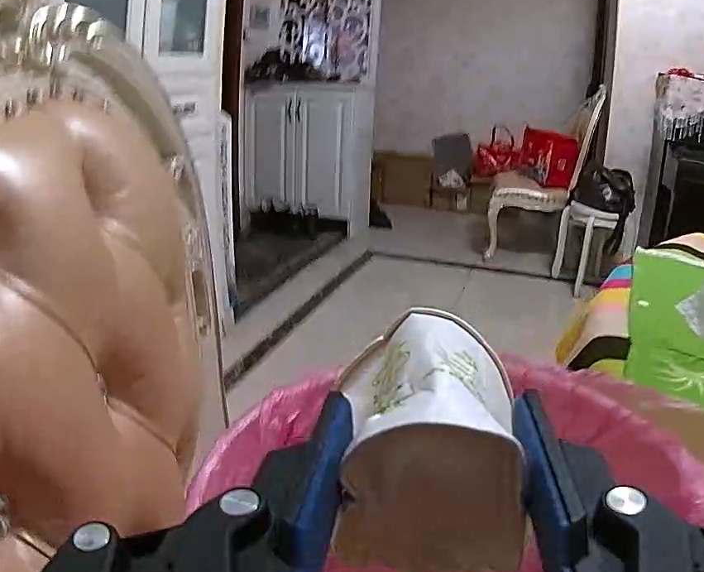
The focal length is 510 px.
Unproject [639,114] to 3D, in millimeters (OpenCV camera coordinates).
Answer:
(1538, -948, 2345)

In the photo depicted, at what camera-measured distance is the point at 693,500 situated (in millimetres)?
179

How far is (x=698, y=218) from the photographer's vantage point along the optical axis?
1.943 metres

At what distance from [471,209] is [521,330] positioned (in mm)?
1971

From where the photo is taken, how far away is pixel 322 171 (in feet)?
10.593

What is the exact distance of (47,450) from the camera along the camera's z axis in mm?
226

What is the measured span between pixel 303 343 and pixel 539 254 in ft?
5.751

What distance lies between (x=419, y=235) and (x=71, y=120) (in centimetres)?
315.1

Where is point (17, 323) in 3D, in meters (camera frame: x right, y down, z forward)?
(-0.177, 0.019, 0.225)

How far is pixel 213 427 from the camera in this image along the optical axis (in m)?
0.539

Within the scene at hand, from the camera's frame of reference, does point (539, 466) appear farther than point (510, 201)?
No

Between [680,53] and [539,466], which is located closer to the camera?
[539,466]

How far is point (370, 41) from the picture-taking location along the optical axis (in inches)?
122.39

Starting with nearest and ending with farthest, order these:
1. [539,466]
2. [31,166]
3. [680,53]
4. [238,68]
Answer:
[539,466]
[31,166]
[680,53]
[238,68]

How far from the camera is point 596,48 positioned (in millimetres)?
3207

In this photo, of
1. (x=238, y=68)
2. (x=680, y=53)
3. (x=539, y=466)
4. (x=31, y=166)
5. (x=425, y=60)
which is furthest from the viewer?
(x=425, y=60)

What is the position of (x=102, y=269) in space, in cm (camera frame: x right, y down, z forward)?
(-16.6, -1.0, 30.8)

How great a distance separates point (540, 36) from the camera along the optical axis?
3.385 m

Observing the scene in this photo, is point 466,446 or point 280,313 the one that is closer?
point 466,446

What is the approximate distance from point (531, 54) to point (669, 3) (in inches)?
56.78

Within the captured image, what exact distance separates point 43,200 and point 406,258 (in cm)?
278.5

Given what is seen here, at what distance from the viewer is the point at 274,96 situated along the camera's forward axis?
316.8 centimetres

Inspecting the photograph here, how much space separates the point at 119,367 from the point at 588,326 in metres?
0.419
